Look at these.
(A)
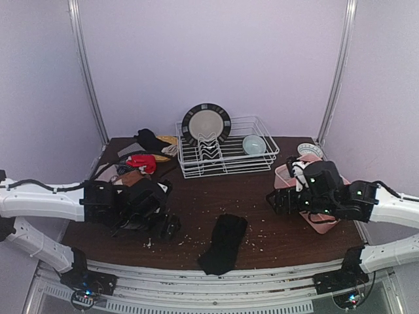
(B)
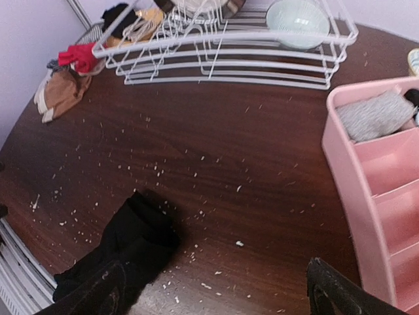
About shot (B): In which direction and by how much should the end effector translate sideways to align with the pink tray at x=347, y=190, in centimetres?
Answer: right 14.6cm
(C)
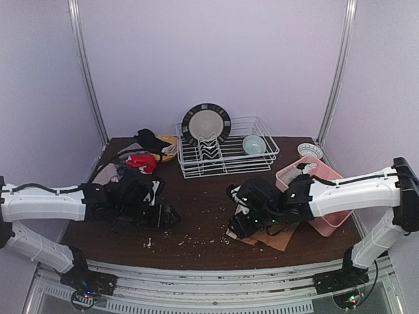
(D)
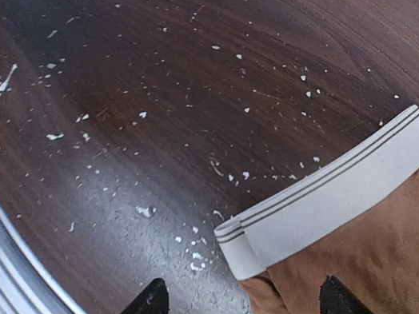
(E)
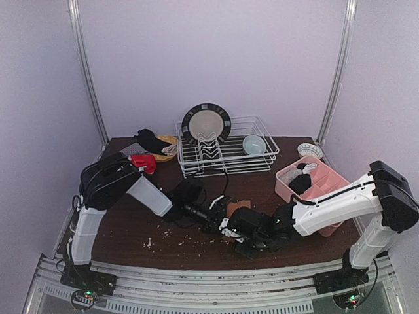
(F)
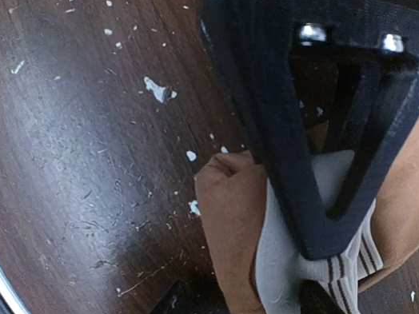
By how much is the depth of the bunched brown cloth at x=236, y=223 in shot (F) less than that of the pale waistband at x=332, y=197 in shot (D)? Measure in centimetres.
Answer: 7.0cm
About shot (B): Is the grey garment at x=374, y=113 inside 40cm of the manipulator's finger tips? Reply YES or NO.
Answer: YES
